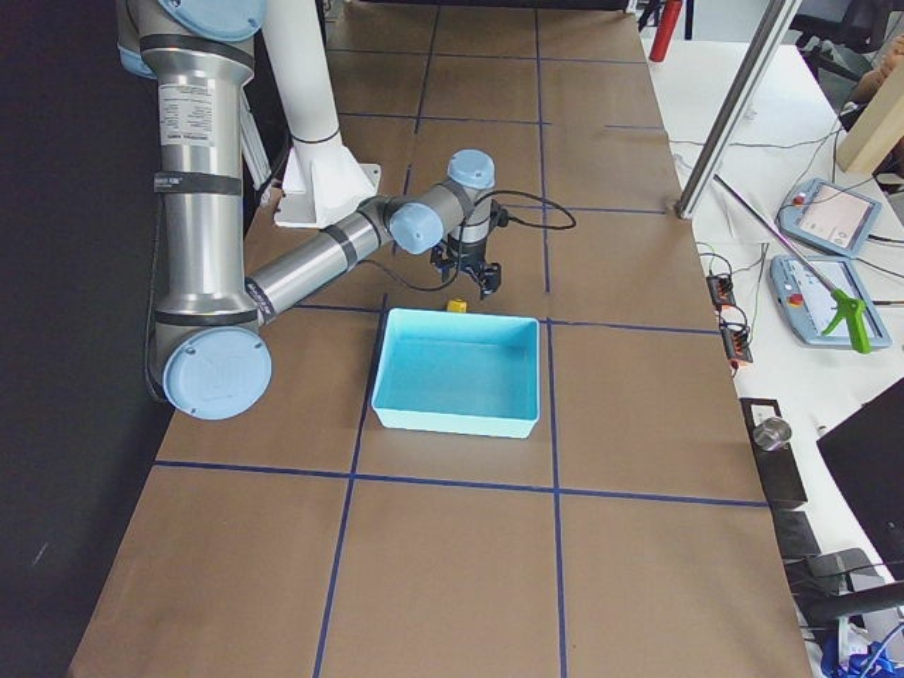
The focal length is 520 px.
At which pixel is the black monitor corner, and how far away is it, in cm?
(863, 455), 90.7 cm
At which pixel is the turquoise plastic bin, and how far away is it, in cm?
(465, 373), 115.3 cm
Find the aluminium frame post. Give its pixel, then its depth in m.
(771, 28), 1.030 m
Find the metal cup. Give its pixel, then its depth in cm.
(771, 434), 108.3 cm
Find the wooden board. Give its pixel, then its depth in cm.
(867, 143), 164.6 cm
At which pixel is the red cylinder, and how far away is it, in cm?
(667, 20), 199.7 cm
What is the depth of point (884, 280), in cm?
145.3
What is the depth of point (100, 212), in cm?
94.0
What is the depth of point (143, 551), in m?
0.94
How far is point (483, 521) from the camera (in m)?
0.97
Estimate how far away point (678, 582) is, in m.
0.91
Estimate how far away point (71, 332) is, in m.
0.90
